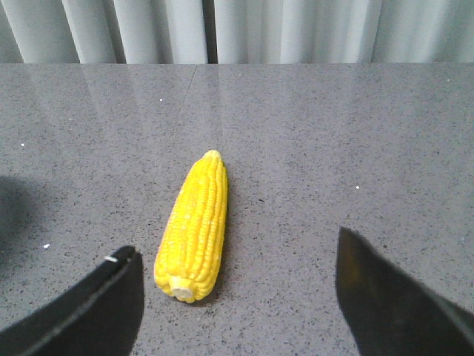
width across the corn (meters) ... 0.048
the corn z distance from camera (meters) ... 0.274
